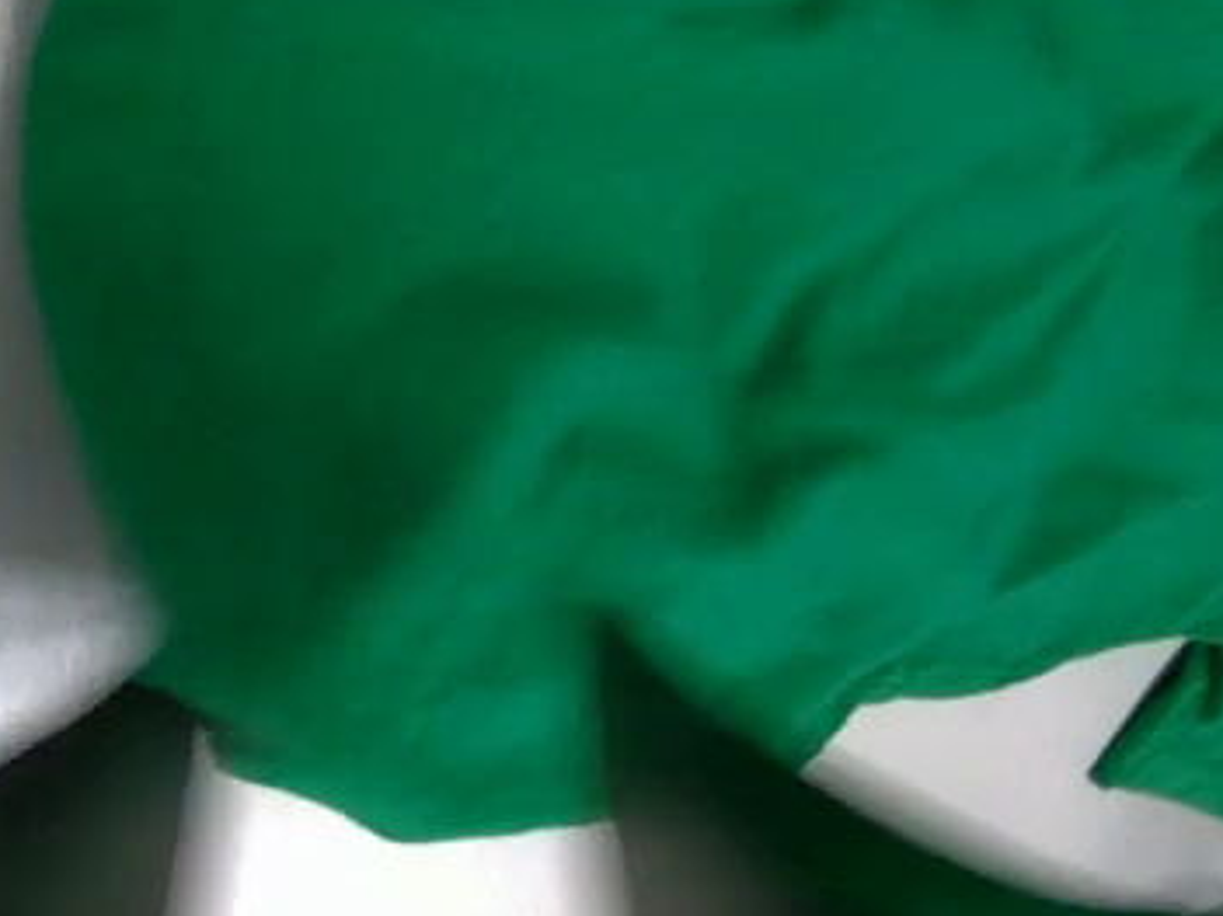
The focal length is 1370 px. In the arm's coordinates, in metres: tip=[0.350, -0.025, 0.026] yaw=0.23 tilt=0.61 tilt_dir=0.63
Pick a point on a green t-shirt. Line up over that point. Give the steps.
Green t-shirt: at (799, 154)
Where the gripper would land: (371, 604)
Gap right in the picture: about 0.064 m
Gap up in the picture: about 0.035 m
Picture right, in the arm's axes = (cos(yaw), sin(yaw)) = (cos(0.23), sin(0.23)) = (0.974, 0.228)
Picture up, in the arm's axes = (-sin(yaw), cos(yaw)) = (-0.228, 0.974)
Move = gap right * picture right + gap up * picture up = 0.064 * (0.974, 0.228) + 0.035 * (-0.228, 0.974) = (0.054, 0.049) m
Target = tip + move = (0.350, -0.025) + (0.054, 0.049) = (0.404, 0.024) m
Distance to move = sqrt(0.054^2 + 0.049^2) = 0.073 m
Lined up before the move (within 0.02 m)? 0.073 >= 0.02, so no
